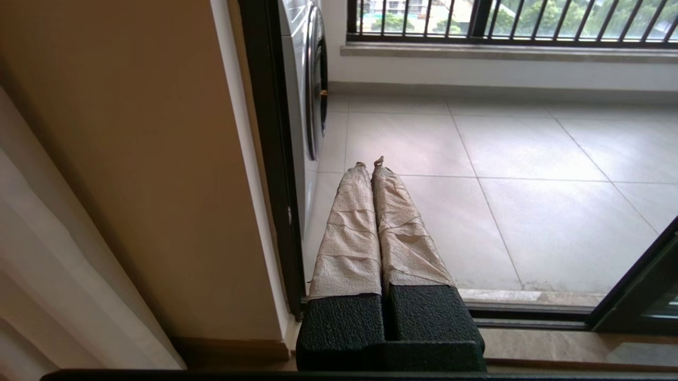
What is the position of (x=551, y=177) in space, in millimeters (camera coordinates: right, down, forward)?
(987, -88, 1583)

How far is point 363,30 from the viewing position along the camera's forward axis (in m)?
2.126

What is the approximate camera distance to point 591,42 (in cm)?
207.2

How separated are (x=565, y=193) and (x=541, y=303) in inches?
28.96

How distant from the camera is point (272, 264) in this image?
0.649m

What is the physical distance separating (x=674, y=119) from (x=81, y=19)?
2679 millimetres

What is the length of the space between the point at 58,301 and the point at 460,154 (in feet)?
5.477

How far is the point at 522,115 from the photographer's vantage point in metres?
2.008

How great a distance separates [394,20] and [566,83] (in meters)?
1.148

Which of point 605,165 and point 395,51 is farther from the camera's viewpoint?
point 395,51

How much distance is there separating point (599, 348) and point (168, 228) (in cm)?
113.7

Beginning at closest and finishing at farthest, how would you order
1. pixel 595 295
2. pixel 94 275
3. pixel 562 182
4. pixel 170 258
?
1. pixel 94 275
2. pixel 170 258
3. pixel 595 295
4. pixel 562 182

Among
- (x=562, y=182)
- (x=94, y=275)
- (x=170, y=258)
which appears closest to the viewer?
(x=94, y=275)

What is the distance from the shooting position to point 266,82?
18.35 inches

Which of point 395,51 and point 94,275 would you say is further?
point 395,51

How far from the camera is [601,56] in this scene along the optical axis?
2.001 meters

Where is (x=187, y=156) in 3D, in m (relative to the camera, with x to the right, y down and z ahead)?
(-0.189, -0.050, 0.428)

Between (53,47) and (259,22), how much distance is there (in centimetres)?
21.1

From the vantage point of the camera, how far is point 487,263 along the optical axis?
122.4 centimetres

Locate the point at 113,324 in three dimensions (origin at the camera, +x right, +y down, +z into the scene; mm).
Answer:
(-290, 165, 438)

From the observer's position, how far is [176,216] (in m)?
0.484

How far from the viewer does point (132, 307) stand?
472 millimetres

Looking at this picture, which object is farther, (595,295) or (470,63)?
(470,63)
